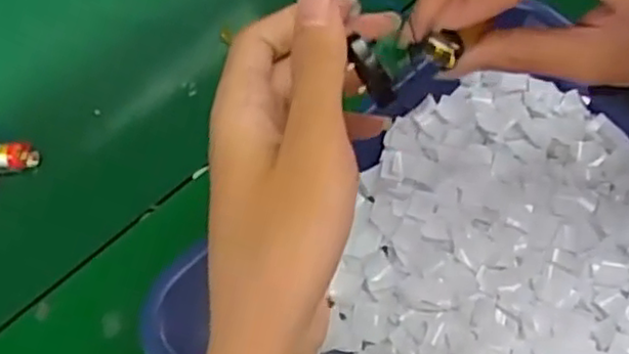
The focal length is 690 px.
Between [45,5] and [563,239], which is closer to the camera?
[563,239]

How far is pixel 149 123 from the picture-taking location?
0.48 metres

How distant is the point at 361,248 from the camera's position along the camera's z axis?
1.410ft

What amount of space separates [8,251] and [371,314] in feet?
0.78

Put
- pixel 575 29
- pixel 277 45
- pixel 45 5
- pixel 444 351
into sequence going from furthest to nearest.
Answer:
pixel 45 5
pixel 444 351
pixel 277 45
pixel 575 29

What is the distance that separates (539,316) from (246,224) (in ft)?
0.78

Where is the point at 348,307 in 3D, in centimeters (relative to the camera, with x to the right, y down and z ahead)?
(2.1, 7.7, 41.4)

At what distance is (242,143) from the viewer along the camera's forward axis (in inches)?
9.54

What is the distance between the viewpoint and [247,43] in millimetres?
272

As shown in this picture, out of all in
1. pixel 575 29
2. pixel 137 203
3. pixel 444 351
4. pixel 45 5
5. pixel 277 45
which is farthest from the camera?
pixel 45 5

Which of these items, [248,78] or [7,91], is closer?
[248,78]

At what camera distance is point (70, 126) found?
0.48 meters

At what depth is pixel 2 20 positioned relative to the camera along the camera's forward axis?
0.51 metres

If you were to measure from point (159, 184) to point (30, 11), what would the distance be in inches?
6.85

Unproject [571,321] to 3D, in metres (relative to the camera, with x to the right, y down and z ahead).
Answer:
(0.149, 0.084, 0.395)

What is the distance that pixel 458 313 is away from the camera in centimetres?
40.2

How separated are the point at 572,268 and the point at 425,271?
0.287ft

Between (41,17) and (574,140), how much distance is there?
15.47 inches

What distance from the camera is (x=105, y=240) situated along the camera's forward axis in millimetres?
456

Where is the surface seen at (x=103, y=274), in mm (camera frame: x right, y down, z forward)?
(-132, 61, 448)

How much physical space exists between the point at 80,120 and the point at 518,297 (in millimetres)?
311

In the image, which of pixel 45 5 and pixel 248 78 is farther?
pixel 45 5

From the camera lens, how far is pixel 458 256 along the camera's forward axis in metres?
0.41
